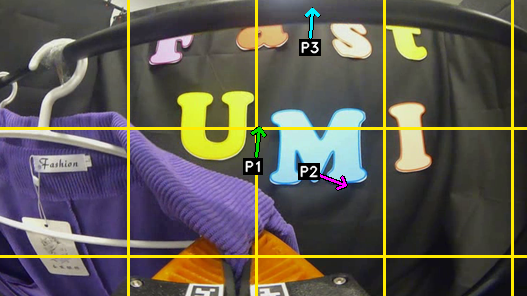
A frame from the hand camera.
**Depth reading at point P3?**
About 3.2 in.

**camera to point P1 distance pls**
About 32.8 in.

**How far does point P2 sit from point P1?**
About 15.8 in.

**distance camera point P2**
About 31.2 in.

